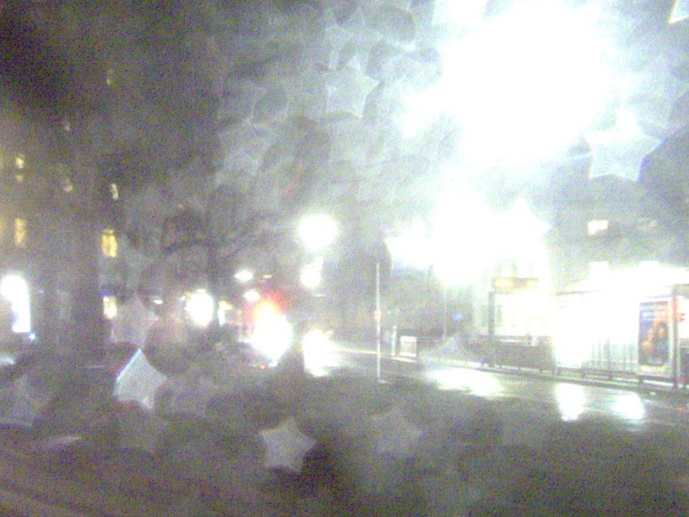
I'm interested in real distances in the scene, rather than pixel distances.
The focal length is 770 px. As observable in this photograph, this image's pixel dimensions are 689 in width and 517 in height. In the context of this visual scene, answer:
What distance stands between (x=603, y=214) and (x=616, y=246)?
2.36 m

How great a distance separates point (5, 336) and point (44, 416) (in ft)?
112

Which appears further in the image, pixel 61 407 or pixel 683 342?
pixel 683 342

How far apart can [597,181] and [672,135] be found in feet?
25.7

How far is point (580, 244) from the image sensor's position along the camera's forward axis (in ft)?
194

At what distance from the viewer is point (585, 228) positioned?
194 feet

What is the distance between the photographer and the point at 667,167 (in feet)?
193

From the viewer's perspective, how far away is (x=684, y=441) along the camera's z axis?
4.70 metres

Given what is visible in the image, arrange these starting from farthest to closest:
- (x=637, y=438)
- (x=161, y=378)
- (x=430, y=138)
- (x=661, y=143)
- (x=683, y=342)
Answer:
(x=661, y=143), (x=683, y=342), (x=161, y=378), (x=430, y=138), (x=637, y=438)

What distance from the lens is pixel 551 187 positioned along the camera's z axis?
6216 cm

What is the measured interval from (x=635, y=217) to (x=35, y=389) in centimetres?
5486

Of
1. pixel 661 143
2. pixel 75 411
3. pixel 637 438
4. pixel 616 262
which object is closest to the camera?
pixel 637 438

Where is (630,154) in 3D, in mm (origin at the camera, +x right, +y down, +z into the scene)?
(20577, -7351, 63240)

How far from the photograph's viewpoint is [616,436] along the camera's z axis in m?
5.11

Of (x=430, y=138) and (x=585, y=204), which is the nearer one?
(x=430, y=138)

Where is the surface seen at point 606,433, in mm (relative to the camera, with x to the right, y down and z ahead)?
(1596, 1074, 5203)

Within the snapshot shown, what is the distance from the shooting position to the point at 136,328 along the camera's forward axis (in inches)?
1041

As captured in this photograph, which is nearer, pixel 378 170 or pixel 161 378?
pixel 378 170

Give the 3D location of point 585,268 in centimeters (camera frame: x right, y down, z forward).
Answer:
(1648, 86, 5903)

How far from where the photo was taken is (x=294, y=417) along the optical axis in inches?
261

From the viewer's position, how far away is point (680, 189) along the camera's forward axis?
2297 inches

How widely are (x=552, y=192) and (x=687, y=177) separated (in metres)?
8.34

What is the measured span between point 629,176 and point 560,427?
59.5 meters
